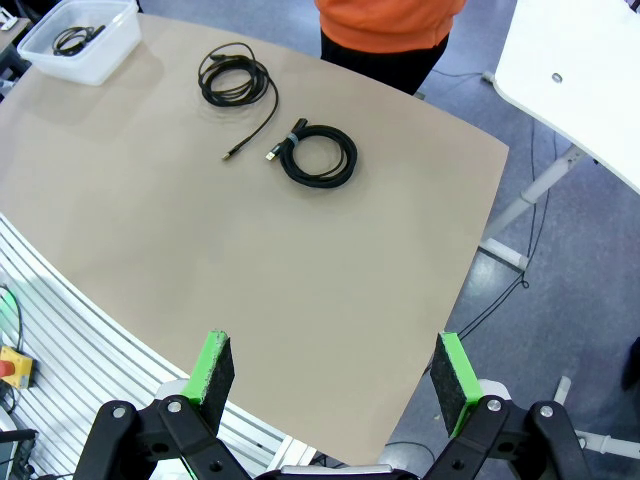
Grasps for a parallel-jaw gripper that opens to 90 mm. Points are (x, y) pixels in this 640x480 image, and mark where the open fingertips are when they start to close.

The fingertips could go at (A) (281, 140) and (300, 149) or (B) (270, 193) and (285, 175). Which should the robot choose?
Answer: A

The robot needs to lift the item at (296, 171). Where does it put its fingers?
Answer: [[312, 168], [359, 187]]

